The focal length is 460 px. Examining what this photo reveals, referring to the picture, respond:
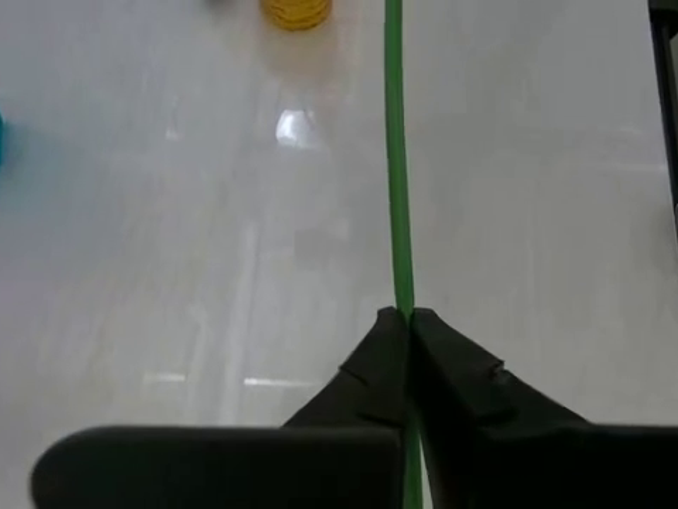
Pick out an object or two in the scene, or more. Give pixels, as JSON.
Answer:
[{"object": "green stem", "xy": [400, 300]}]

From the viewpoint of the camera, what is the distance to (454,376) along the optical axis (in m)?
0.07

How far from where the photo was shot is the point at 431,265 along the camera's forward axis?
334 mm

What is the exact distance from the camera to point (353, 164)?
0.36 m

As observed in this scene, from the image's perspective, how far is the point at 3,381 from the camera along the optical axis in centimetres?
31.4

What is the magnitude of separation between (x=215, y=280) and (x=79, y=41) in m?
0.24

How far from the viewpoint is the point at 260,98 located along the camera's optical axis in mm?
372

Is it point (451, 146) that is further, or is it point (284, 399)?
point (451, 146)

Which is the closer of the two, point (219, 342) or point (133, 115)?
point (219, 342)

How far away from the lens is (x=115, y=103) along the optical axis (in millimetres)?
371

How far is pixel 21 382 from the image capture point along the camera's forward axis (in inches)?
12.34

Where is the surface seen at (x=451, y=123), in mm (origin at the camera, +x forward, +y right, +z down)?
(365, 91, -105)

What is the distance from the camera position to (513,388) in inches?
2.62

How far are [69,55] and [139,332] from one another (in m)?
0.24

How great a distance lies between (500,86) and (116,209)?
319 millimetres

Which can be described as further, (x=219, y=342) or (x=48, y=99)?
(x=48, y=99)

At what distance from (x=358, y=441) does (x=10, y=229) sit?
39.0 centimetres

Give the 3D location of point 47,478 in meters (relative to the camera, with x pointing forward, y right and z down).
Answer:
(0.037, -0.023, 0.018)
